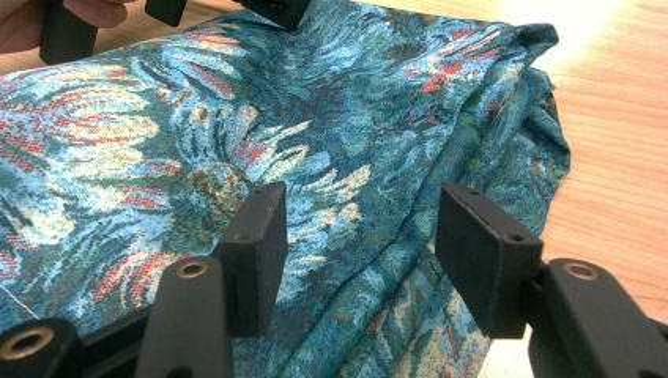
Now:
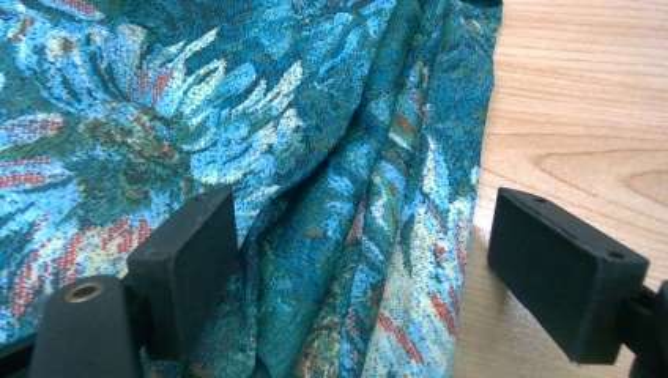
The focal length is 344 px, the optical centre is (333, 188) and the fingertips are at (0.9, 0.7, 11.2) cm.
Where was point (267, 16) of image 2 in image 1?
[350, 121]
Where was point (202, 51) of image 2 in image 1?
[293, 136]
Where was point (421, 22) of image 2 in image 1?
[481, 149]
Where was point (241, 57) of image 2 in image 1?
[321, 146]
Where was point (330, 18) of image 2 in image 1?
[399, 133]
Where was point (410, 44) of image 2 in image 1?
[465, 168]
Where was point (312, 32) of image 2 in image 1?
[384, 142]
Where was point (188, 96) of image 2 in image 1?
[272, 168]
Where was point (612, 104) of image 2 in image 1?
[649, 250]
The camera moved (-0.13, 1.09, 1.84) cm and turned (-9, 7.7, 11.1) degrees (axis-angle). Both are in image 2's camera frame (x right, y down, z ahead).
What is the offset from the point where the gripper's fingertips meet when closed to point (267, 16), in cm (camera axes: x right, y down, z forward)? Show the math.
Match in image 1: (350, 121)
Lens distortion: small
Corrected for the turn = (350, 121) rotated by (9, -7.7, -11.1) degrees = (284, 65)
Shift in y = 65 - 16 = 49 px
Pixels from centre = 65 - 188 = -123 px
Depth = (focal length * move down - pixels from centre * move ahead) / shift = (344 * 1.09 - (-123) * 1.84) / 49 = (374.96 - (-226.32)) / 49 = 601.28 / 49 = 12.3 cm
Right of the camera = (x - centre x) * depth / focal length = (267 - 333) * 12.3 / 344 = -2.4 cm
Down from the camera = (y - centre y) * depth / focal length = (16 - 188) * 12.3 / 344 = -6.1 cm
Offset = (right, down, depth) - fingertips = (-2.4, -6.1, 12.3) - (0.9, 0.7, 11.2) = (-3.3, -6.8, 1.1) cm
Between the fingers? no
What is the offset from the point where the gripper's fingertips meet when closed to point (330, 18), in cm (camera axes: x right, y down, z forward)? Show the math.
Match in image 1: (399, 133)
Lens distortion: small
Corrected for the turn = (399, 133) rotated by (9, -7.7, -11.1) degrees = (337, 69)
Shift in y = 69 - 18 = 51 px
Pixels from centre = 69 - 188 = -119 px
Depth = (focal length * move down - pixels from centre * move ahead) / shift = (344 * 1.09 - (-119) * 1.84) / 51 = (374.96 - (-218.96)) / 51 = 593.92 / 51 = 11.6 cm
Right of the camera = (x - centre x) * depth / focal length = (330 - 333) * 11.6 / 344 = -0.1 cm
Down from the camera = (y - centre y) * depth / focal length = (18 - 188) * 11.6 / 344 = -5.7 cm
Offset = (right, down, depth) - fingertips = (-0.1, -5.7, 11.6) - (0.9, 0.7, 11.2) = (-1.0, -6.4, 0.4) cm
Between the fingers? no
